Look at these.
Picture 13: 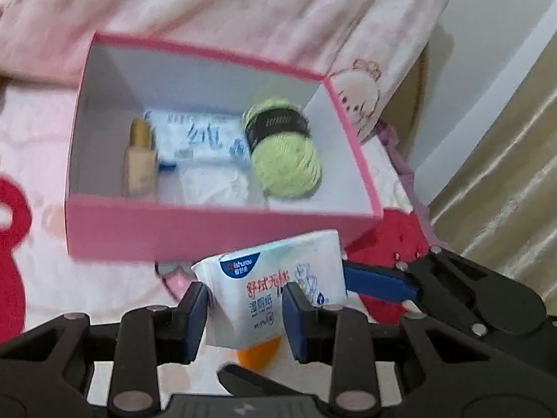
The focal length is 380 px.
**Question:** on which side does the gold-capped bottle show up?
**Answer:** Left.

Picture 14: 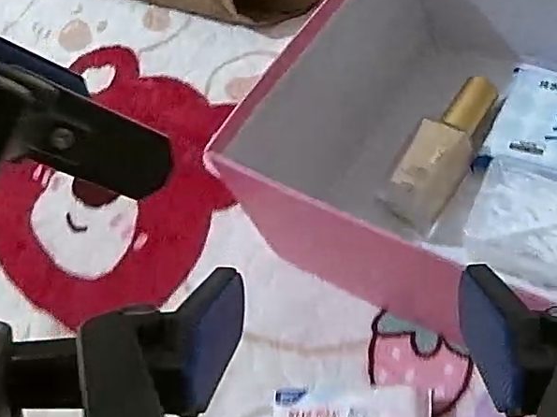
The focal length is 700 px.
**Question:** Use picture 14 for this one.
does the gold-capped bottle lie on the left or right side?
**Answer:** Right.

